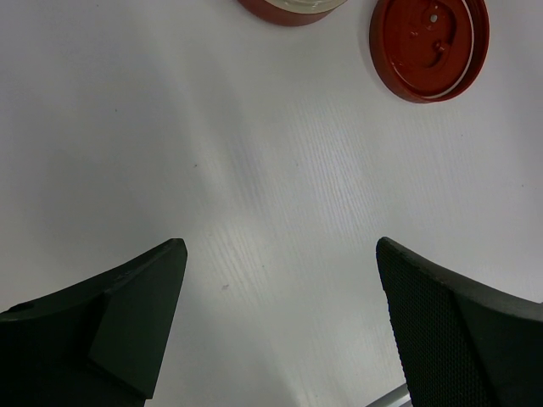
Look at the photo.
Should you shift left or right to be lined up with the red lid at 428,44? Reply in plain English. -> Easy: right.
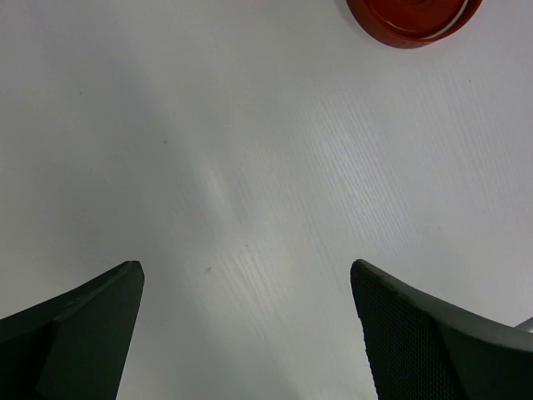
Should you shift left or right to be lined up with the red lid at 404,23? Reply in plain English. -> Easy: right.
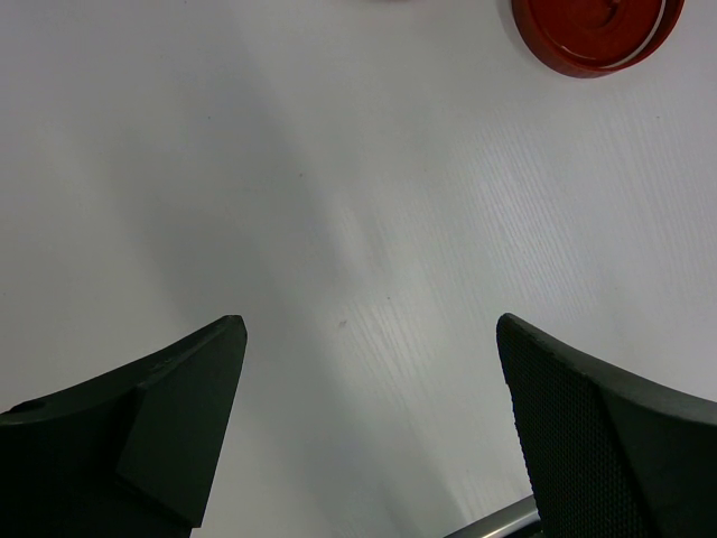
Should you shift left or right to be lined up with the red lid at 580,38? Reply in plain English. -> Easy: right.
